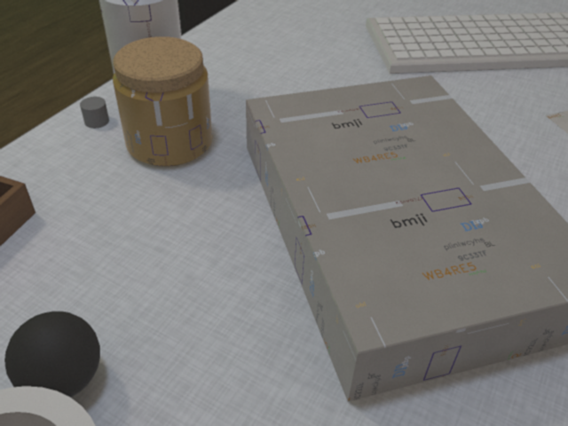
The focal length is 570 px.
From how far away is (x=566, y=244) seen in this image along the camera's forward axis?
40.9cm

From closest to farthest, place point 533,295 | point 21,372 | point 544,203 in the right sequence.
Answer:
point 21,372, point 533,295, point 544,203

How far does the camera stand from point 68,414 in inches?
12.42

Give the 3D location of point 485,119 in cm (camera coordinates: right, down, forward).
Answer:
(22.1, -10.3, 62.8)

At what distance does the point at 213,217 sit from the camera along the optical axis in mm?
502

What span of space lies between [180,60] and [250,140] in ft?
0.323

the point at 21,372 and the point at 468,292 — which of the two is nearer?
the point at 21,372

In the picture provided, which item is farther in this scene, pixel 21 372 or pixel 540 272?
pixel 540 272

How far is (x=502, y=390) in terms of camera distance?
0.387 meters

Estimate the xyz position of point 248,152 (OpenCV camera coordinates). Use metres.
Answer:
(-0.035, -0.061, 0.569)

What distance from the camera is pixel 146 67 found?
49.9 centimetres

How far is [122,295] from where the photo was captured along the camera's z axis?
43.7cm

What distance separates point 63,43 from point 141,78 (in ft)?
5.925

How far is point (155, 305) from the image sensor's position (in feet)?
1.414

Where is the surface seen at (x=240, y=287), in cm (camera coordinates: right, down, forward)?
(-3.4, 5.8, 44.6)

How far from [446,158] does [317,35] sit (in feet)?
1.165

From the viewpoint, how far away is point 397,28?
748mm

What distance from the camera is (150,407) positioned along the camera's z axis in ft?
1.217

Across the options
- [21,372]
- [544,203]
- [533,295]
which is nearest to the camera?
[21,372]

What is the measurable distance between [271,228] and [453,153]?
6.63 inches

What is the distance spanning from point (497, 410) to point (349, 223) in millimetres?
160

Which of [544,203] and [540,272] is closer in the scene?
[540,272]

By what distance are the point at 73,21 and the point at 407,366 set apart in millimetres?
2213
